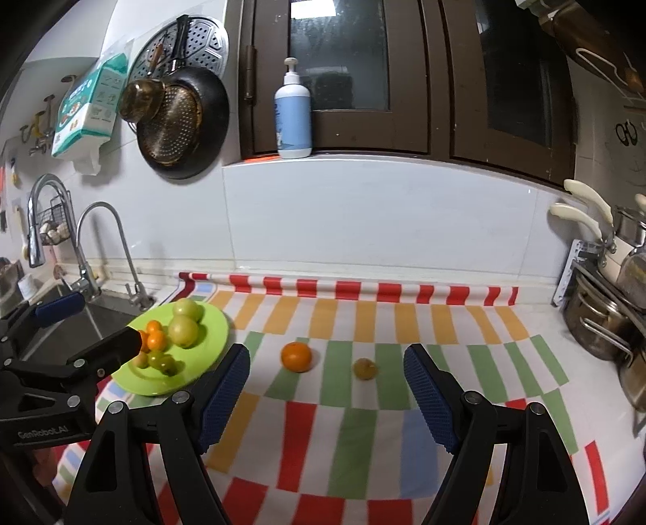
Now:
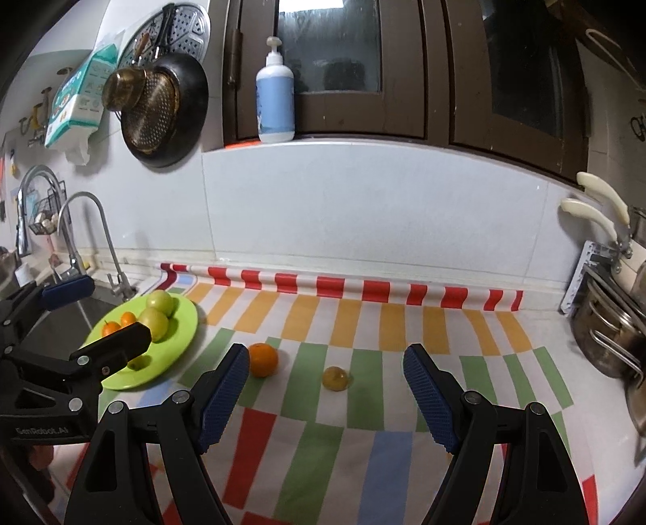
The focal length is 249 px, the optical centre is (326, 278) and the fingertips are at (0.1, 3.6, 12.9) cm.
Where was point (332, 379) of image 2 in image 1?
[363, 369]
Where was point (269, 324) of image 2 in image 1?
[295, 326]
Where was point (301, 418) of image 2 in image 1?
[339, 405]
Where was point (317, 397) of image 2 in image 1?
[350, 386]
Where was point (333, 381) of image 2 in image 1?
[364, 370]
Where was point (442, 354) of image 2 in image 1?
[451, 344]
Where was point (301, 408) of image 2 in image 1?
[337, 397]
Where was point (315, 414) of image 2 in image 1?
[350, 401]
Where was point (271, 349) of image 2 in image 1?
[306, 347]
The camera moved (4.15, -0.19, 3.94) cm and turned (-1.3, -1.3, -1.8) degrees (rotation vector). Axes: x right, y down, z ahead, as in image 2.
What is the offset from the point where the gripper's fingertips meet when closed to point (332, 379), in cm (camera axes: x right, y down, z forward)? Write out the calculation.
Match in image 1: (363, 369)
Lens distortion: small
Corrected for the turn = (363, 369) rotated by (1.3, 1.3, 1.8) degrees = (366, 364)
Disparity in x = 366 - 332 = 34 px
Pixels from centre = 366 - 326 = 40 px
Depth = (focal length * move right - pixels from centre * move ahead) / disparity = (249 * 4.15 - 40 * 3.94) / 34 = (1033.35 - 157.6) / 34 = 875.75 / 34 = 25.8 cm
Right of the camera ~ 0.6 cm
Down from the camera ~ 11.1 cm
From the fingertips = (right, down, depth) - fingertips = (0.6, 11.1, 25.8) - (0.1, 3.6, 12.9) = (0.5, 7.5, 12.9) cm
Between the fingers? no
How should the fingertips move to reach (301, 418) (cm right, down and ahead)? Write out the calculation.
Match in image 1: (339, 405)
Lens distortion: too large to triangulate
Estimated depth ~ 22.5 cm
Right of the camera ~ -2.6 cm
Down from the camera ~ 14.3 cm
From the fingertips = (right, down, depth) - fingertips = (-2.6, 14.3, 22.5) - (0.1, 3.6, 12.9) = (-2.7, 10.7, 9.6) cm
Between the fingers? no
